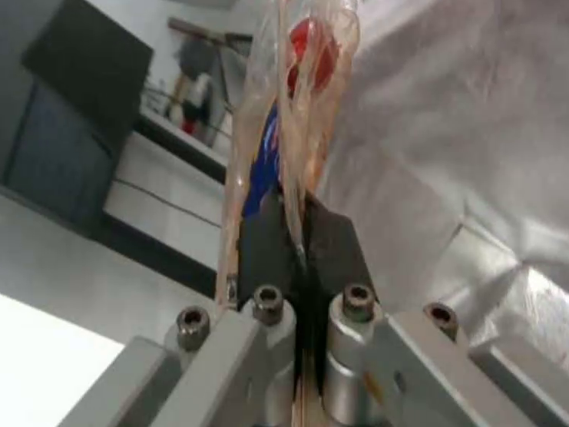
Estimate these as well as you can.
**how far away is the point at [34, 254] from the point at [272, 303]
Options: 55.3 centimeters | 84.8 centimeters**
84.8 centimeters

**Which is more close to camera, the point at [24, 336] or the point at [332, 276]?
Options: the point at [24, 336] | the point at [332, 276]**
the point at [332, 276]

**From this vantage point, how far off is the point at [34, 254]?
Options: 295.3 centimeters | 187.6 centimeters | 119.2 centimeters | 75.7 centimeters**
75.7 centimeters

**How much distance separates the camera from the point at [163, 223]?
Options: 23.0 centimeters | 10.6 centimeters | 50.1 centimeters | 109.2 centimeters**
109.2 centimeters

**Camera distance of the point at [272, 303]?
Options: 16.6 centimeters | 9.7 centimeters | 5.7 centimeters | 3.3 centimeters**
9.7 centimeters

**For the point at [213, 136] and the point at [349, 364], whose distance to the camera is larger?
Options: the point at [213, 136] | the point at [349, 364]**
the point at [213, 136]

